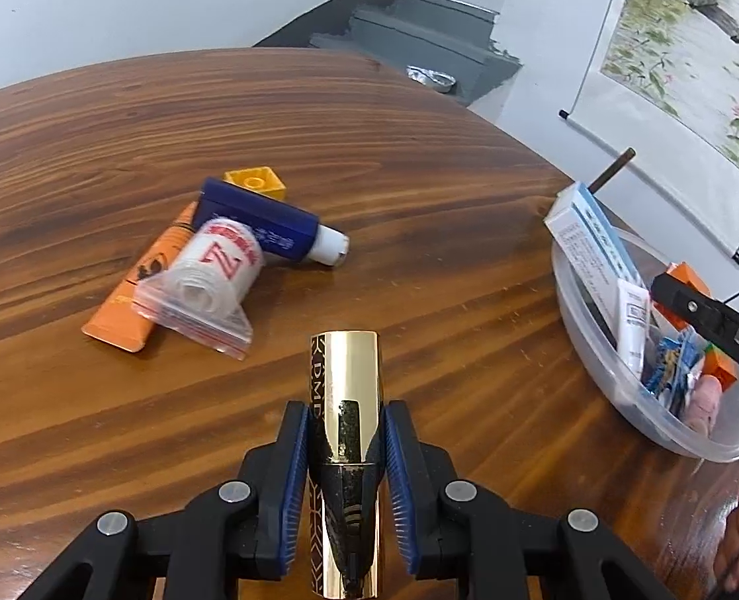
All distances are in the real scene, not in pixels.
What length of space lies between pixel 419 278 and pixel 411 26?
170.8 cm

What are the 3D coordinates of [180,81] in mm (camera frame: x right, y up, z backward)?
(-243, 291, -438)

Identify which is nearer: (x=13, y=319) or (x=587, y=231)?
(x=13, y=319)

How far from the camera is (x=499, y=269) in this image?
0.279 meters

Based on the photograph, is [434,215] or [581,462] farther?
[434,215]

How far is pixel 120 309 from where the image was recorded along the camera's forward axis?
164mm

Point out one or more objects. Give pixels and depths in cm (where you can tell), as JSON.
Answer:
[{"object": "bagged roll", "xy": [210, 278], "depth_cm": 16.5}, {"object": "yellow brick", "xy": [257, 182]}, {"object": "navy tube", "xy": [270, 225], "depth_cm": 20.4}, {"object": "orange tube", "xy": [137, 298], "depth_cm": 16.4}, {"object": "gold tube", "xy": [346, 397], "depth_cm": 10.5}, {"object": "desk", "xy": [18, 186], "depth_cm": 23.0}]

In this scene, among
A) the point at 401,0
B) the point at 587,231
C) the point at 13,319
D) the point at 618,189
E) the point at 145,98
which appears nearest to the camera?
the point at 13,319

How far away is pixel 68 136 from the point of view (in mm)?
296

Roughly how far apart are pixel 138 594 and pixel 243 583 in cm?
7.8

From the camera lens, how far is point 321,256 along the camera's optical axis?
0.222 metres

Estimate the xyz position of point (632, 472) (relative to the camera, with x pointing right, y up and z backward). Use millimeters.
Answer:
(151, -95, -180)

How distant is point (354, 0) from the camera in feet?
5.398

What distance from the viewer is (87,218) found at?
0.221 meters

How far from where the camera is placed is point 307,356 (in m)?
0.189

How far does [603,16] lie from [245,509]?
153.4 centimetres

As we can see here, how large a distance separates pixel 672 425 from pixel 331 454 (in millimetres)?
184

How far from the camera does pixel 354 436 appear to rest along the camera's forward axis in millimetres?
100
